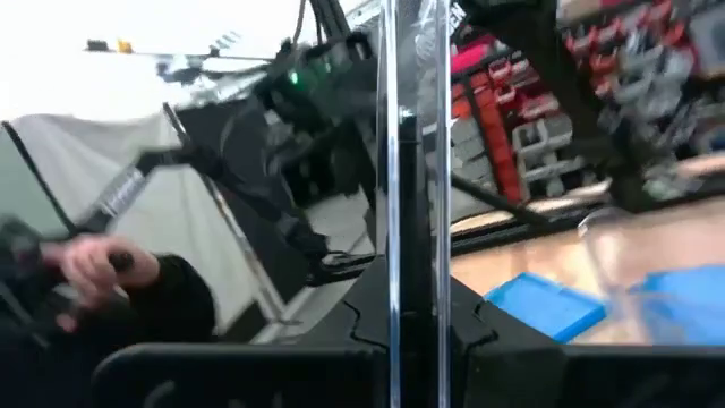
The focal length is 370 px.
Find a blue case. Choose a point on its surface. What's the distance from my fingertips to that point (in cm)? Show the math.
Where the fingertips would meet: pixel (400, 269), depth ≈ 10.9 cm
Blue case: pixel (560, 311), depth ≈ 42.0 cm
Ahead = object depth − fingertip depth = 42.0 − 10.9 = 31.1 cm
Right of the fingertips ≈ 21.4 cm
Down from the fingertips ≈ 10.2 cm
Total distance = √(ahead² + right² + down²) = √(31.1² + 21.4² + 10.2²) = 39.1 cm
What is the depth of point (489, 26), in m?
0.479
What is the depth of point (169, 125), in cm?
242.9
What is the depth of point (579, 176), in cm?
203.1
